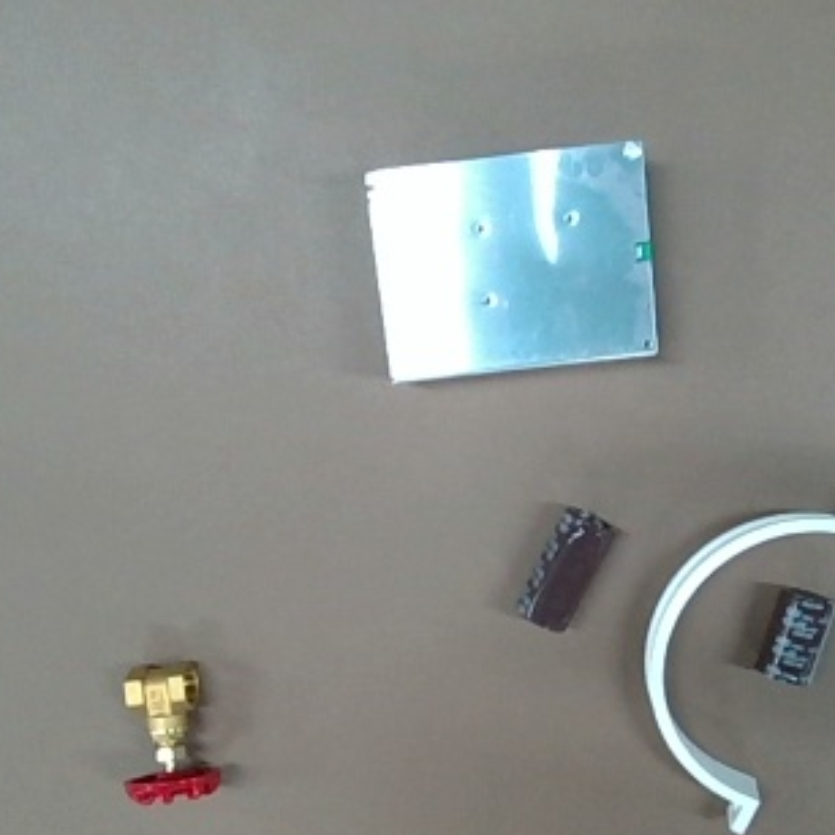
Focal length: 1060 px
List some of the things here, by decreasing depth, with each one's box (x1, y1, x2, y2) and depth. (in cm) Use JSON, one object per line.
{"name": "brass valve", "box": [122, 661, 201, 772], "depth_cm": 57.6}
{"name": "silver metal plate", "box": [364, 141, 658, 384], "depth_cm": 49.9}

